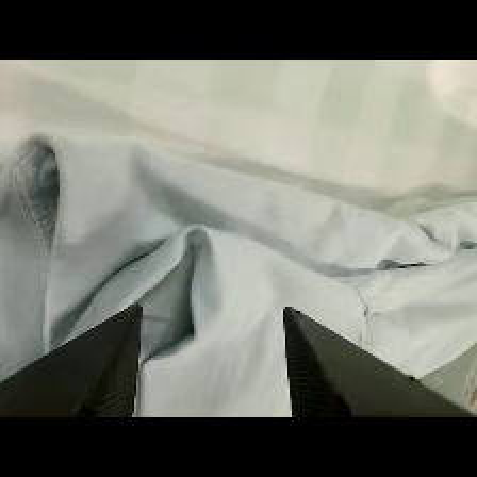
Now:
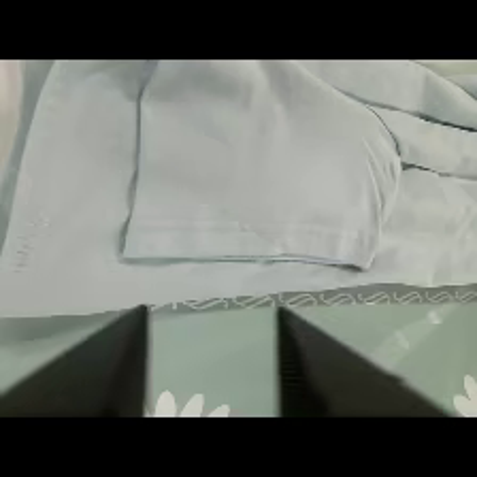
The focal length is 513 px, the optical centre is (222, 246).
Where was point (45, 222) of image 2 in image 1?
out of view
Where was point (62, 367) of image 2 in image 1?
on the gripper
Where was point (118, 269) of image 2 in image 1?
out of view
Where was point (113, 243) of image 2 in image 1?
out of view
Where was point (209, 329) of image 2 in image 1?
out of view
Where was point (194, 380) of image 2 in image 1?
out of view
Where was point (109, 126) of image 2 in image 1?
hidden
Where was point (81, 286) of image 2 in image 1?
out of view
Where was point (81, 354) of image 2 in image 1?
on the gripper
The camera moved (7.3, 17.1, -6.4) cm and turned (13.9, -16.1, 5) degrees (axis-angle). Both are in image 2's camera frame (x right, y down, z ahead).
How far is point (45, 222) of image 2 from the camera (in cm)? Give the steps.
In image 1: out of view, so can't triangulate
Depth ≈ 26.0 cm
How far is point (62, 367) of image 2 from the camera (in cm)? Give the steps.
In image 1: it moves with the camera, so can't triangulate
Depth ≈ 8.7 cm
